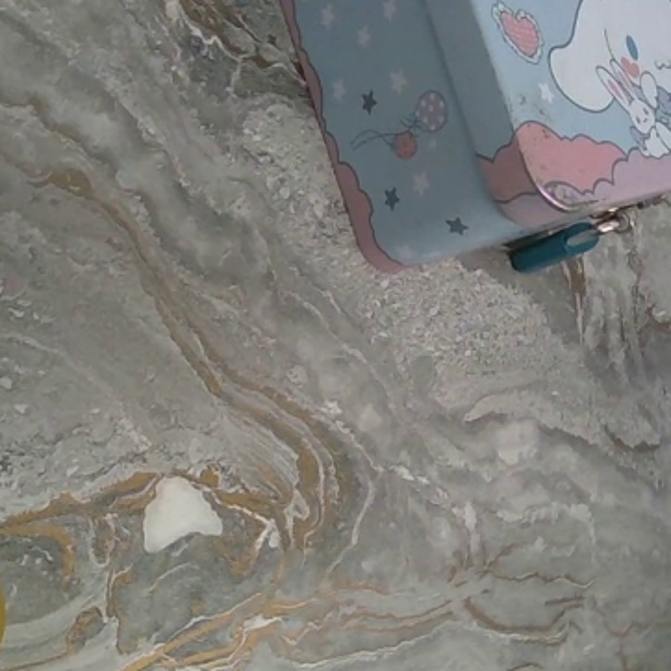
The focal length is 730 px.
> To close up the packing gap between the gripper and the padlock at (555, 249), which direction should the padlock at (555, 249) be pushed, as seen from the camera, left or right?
left
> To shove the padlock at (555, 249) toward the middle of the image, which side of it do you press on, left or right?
right
